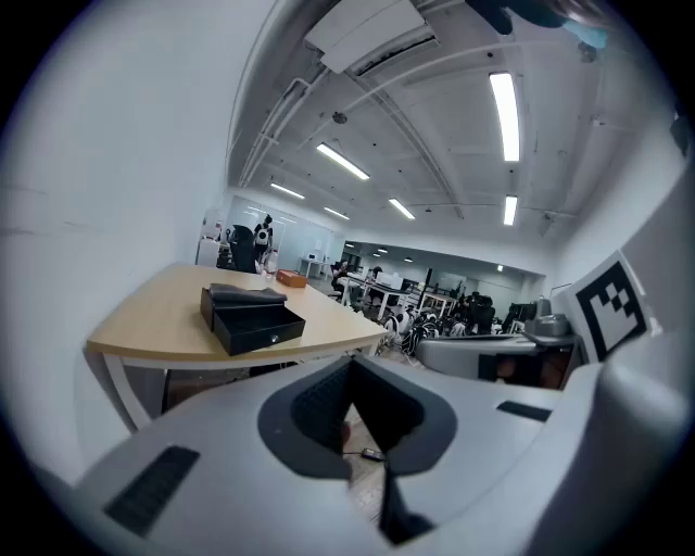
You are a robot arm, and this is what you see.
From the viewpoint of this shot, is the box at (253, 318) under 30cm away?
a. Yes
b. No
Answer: b. No
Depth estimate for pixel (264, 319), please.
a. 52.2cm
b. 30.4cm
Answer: a. 52.2cm
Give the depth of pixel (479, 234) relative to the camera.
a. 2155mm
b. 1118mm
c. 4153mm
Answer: c. 4153mm
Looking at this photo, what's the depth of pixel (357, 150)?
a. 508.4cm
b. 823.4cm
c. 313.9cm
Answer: c. 313.9cm
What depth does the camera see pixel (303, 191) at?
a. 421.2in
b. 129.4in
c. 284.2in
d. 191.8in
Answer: d. 191.8in
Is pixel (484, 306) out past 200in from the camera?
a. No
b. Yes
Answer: a. No
